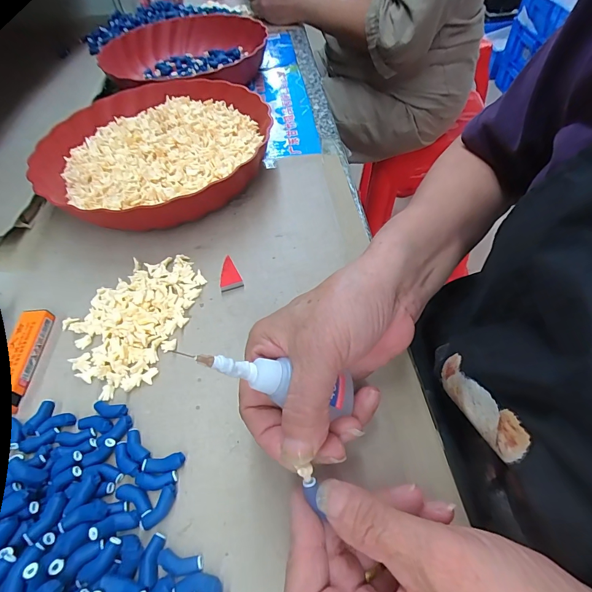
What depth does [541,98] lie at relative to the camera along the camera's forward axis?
8.97 inches

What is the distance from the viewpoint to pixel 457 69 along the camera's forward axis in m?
0.723

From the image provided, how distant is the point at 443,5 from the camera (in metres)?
0.570

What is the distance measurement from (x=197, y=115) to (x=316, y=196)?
6.91 inches

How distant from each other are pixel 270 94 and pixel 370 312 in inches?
17.63

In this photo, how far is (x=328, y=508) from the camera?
15.6cm

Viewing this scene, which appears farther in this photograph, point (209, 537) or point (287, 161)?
point (287, 161)

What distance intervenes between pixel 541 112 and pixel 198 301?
0.917 ft

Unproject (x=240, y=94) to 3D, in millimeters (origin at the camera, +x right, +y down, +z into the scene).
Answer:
(-66, -237, 414)

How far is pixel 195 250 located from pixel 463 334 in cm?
23.3

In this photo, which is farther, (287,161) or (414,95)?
(414,95)

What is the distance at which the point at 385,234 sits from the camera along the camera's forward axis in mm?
219

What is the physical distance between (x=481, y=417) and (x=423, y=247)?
0.105 metres

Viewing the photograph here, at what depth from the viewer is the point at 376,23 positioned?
0.591m

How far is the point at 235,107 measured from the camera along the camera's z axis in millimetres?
424

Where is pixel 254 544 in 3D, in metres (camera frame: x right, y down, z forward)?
(-0.022, 0.135, 0.190)

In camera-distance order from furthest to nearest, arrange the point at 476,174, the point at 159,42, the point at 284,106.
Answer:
the point at 159,42, the point at 284,106, the point at 476,174

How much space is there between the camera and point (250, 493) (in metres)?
0.206

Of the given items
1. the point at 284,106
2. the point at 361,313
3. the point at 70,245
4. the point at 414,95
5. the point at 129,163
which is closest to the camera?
the point at 361,313

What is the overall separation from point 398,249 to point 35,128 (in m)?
0.535

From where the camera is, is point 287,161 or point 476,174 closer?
point 476,174

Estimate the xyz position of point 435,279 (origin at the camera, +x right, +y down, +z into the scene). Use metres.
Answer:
(0.094, -0.011, 0.235)

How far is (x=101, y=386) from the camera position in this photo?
25.1 cm
